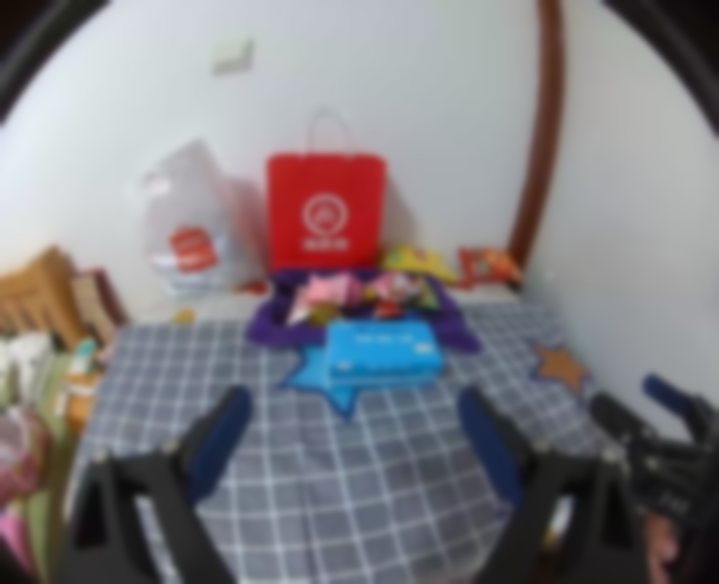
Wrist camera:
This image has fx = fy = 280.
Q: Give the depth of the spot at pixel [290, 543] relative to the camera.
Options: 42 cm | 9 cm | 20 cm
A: 20 cm
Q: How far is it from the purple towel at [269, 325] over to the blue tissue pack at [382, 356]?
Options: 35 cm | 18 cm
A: 18 cm
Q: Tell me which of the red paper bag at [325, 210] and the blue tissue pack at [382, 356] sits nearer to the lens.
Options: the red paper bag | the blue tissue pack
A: the blue tissue pack
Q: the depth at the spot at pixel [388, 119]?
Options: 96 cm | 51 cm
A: 51 cm
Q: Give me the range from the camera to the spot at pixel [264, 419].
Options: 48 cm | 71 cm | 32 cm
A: 32 cm
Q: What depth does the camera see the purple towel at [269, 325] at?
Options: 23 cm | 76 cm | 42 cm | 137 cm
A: 42 cm
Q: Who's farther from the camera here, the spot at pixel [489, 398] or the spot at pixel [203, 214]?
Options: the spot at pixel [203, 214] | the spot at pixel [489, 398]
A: the spot at pixel [203, 214]
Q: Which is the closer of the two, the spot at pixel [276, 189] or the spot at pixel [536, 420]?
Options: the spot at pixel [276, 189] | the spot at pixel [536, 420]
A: the spot at pixel [536, 420]
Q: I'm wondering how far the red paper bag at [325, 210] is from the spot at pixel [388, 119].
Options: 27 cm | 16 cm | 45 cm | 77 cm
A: 27 cm
